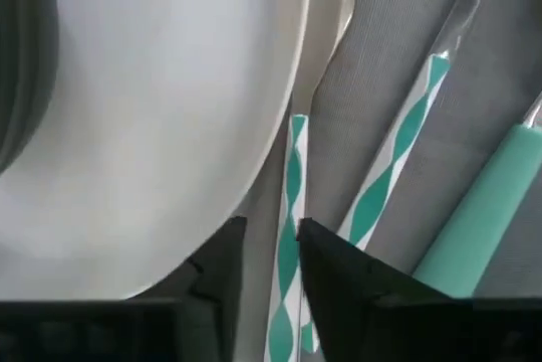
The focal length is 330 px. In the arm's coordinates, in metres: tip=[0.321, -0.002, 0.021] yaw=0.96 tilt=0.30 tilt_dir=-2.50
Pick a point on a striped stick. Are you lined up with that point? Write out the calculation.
Striped stick: at (288, 252)
Where the gripper would land: (288, 212)
Error right in the image ≈ 0.001 m
Error up in the image ≈ -0.016 m
Image right, in the arm's axes = (cos(yaw), sin(yaw)) = (cos(0.96), sin(0.96)) = (0.574, 0.819)
Image up, in the arm's axes = (-sin(yaw), cos(yaw)) = (-0.819, 0.574)
Move = error right × image right + error up × image up = 0.001 × (0.574, 0.819) + (-0.016) × (-0.819, 0.574) = (0.014, -0.008) m
New position = tip + move = (0.321, -0.002) + (0.014, -0.008) = (0.335, -0.010) m
Distance to move = √(0.014² + (-0.008)²) = 0.016 m
Lined up (within 0.02 m)? 0.016 < 0.02, so yes
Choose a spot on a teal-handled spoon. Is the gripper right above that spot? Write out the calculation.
Teal-handled spoon: at (494, 191)
Where the gripper would land: (288, 212)
Error right in the image ≈ 0.065 m
Error up in the image ≈ 0.016 m
Image right, in the arm's axes = (cos(yaw), sin(yaw)) = (cos(0.96), sin(0.96)) = (0.574, 0.819)
Image up, in the arm's axes = (-sin(yaw), cos(yaw)) = (-0.819, 0.574)
Move = error right × image right + error up × image up = 0.065 × (0.574, 0.819) + 0.016 × (-0.819, 0.574) = (0.024, 0.062) m
New position = tip + move = (0.321, -0.002) + (0.024, 0.062) = (0.345, 0.060) m
Distance to move = √(0.024² + 0.062²) = 0.066 m
Lined up (within 0.02 m)? 0.066 ≥ 0.02, so no
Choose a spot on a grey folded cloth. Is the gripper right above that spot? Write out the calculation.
Grey folded cloth: at (398, 70)
Where the gripper would land: (288, 212)
Error right in the image ≈ 0.035 m
Error up in the image ≈ 0.053 m
Image right, in the arm's axes = (cos(yaw), sin(yaw)) = (cos(0.96), sin(0.96)) = (0.574, 0.819)
Image up, in the arm's axes = (-sin(yaw), cos(yaw)) = (-0.819, 0.574)
Move = error right × image right + error up × image up = 0.035 × (0.574, 0.819) + 0.053 × (-0.819, 0.574) = (-0.023, 0.059) m
New position = tip + move = (0.321, -0.002) + (-0.023, 0.059) = (0.298, 0.057) m
Distance to move = √((-0.023)² + 0.059²) = 0.063 m
Lined up (within 0.02 m)? 0.063 ≥ 0.02, so no
